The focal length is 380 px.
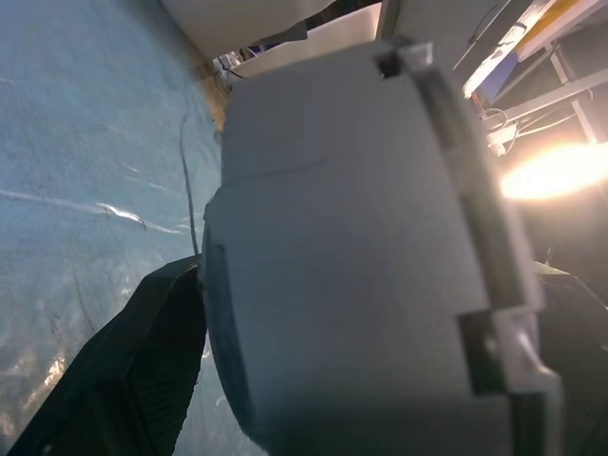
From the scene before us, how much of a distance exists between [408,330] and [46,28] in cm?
28.4

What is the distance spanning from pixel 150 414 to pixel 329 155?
0.176 ft

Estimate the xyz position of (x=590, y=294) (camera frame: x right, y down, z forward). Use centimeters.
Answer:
(5.1, 1.2, 6.6)

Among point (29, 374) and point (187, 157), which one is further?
point (187, 157)

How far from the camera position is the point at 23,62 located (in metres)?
0.195

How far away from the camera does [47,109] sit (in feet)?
0.650

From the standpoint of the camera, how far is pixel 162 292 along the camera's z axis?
75 millimetres

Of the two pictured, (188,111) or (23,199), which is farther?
(188,111)

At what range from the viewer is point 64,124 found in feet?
0.677

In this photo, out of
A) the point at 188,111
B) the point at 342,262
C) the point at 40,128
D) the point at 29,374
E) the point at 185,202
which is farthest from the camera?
the point at 188,111

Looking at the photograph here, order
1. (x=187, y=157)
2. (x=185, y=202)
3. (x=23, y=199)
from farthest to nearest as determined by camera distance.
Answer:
(x=187, y=157), (x=185, y=202), (x=23, y=199)

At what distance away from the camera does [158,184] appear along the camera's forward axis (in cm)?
29.6

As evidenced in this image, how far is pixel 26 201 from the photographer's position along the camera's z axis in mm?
156

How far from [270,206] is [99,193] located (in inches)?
7.37

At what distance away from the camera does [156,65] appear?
1.378 ft

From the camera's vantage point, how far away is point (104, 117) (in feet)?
0.839

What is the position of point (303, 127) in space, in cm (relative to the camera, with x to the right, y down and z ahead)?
(0.0, -1.7, 6.4)

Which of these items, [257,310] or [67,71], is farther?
[67,71]

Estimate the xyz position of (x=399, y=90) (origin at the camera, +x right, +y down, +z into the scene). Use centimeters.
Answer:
(1.6, -2.3, 6.2)

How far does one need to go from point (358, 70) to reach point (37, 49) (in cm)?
23.2

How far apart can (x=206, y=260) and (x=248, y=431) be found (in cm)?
2.9

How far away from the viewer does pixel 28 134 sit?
17.6 cm
